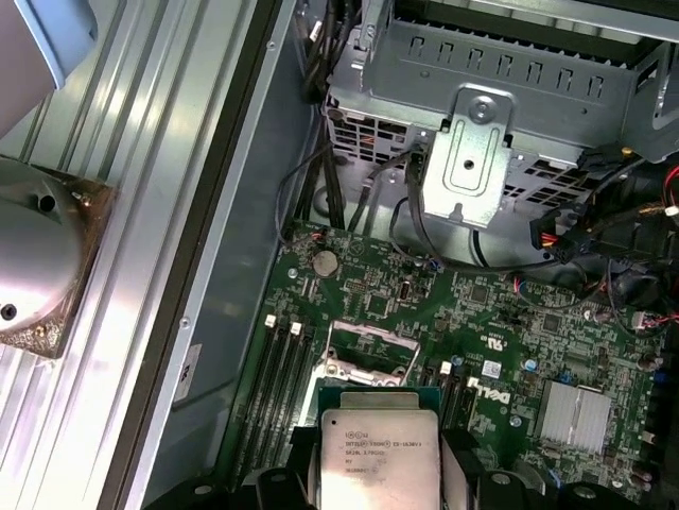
Operator: Between the spot at x=132, y=84 and the spot at x=379, y=360, how far is it (cm)? Tell me briefly.
Robot: I'd say 34.1 cm.
Operator: Between the spot at x=430, y=116 and the spot at x=428, y=298, how far is it (cm)? Tell me briefly.
Robot: I'd say 13.8 cm.
Operator: Between the spot at x=524, y=135 and the spot at x=216, y=140, how far is it (cm)? Tell me briefly.
Robot: I'd say 18.5 cm.
Operator: Say the depth of the spot at x=524, y=135. [cm] Tell me briefly.
Robot: About 25.9 cm from the camera.
Operator: What's the distance from my viewpoint to the spot at x=379, y=360 (cm)? Tell me briefly.
Robot: 32.6 cm or so.
Operator: depth from camera for the spot at x=216, y=140
[cm] Tell me briefly.
Robot: Close to 19.7 cm.
Operator: Say the depth of the spot at x=194, y=401. [cm] Tell me briefly.
Robot: That's 24.7 cm.
